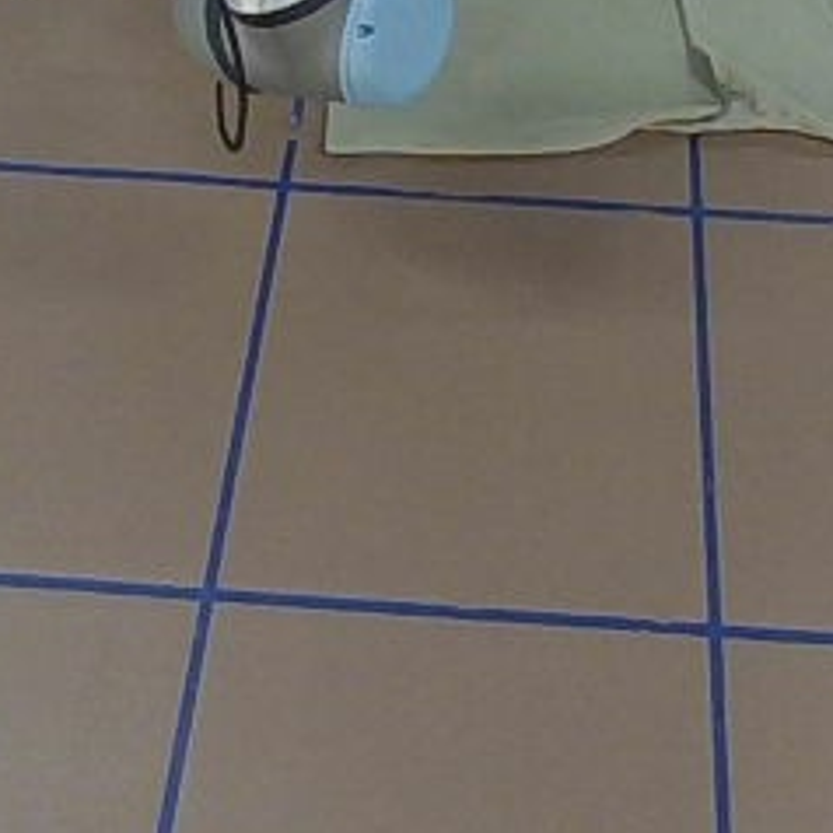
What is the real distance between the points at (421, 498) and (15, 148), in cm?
55.1
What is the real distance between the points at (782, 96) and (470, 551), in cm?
56.9
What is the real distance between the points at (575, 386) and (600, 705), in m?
0.271
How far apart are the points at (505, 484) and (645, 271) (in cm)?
25.3
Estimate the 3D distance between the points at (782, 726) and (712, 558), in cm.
13.6
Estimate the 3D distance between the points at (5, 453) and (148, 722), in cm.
26.6
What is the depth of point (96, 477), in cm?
108.0
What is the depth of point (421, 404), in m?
1.117
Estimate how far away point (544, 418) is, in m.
1.115
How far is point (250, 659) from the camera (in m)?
0.995
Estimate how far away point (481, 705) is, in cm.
97.7
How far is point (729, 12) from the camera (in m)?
1.385
